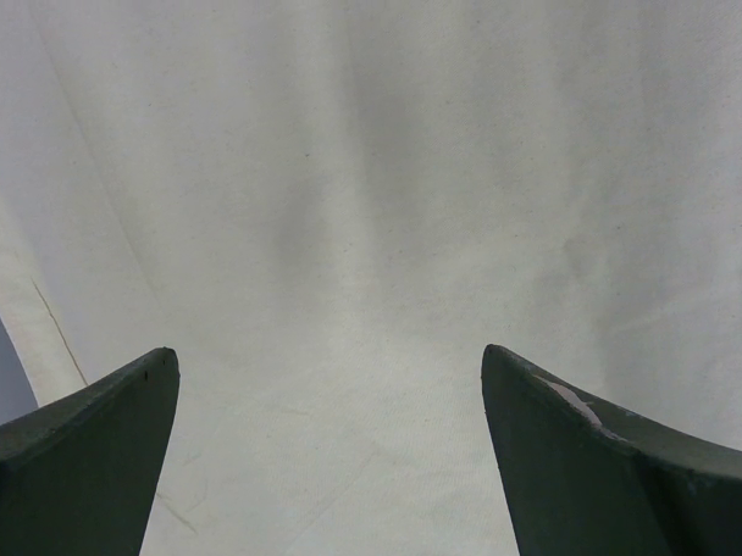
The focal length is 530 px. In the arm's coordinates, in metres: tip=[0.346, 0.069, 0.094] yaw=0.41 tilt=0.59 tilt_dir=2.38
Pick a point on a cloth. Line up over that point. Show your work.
Cloth: at (324, 192)
Where the gripper would land: (375, 277)
Gap right in the picture ≈ -0.022 m
Gap up in the picture ≈ 0.036 m
Picture right, in the arm's axes = (cos(yaw), sin(yaw)) = (cos(0.41), sin(0.41)) = (0.917, 0.399)
Picture up, in the arm's axes = (-sin(yaw), cos(yaw)) = (-0.399, 0.917)
Move = gap right × picture right + gap up × picture up = -0.022 × (0.917, 0.399) + 0.036 × (-0.399, 0.917) = (-0.035, 0.024) m
Goal = tip + move = (0.346, 0.069) + (-0.035, 0.024) = (0.311, 0.093) m
Distance to move = √((-0.035)² + 0.024²) = 0.042 m
Lined up already (within 0.02 m)? 0.042 ≥ 0.02, so no
